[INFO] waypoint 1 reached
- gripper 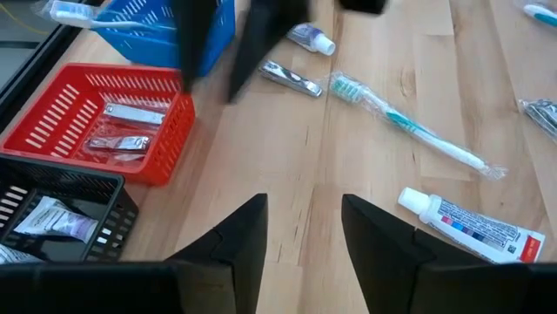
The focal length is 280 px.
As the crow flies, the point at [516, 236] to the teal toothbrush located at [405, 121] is 12.4 centimetres.
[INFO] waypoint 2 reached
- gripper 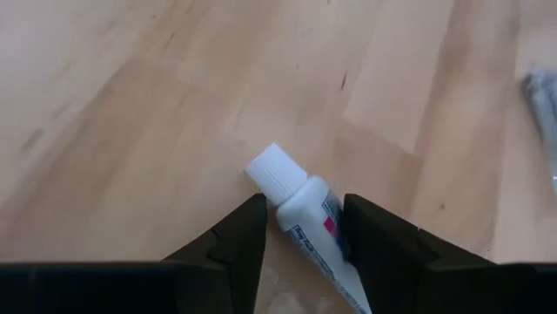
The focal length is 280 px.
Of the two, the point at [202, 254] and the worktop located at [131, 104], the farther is the worktop located at [131, 104].
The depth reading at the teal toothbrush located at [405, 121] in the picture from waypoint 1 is 26.9 centimetres.
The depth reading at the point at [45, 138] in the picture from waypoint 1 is 28.2 centimetres.
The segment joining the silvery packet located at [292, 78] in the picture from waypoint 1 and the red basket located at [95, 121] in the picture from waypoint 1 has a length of 23.1 centimetres.
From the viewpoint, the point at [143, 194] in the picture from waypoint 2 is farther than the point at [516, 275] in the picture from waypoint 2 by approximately 6.1 centimetres.
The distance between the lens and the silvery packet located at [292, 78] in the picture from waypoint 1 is 31.1 centimetres.
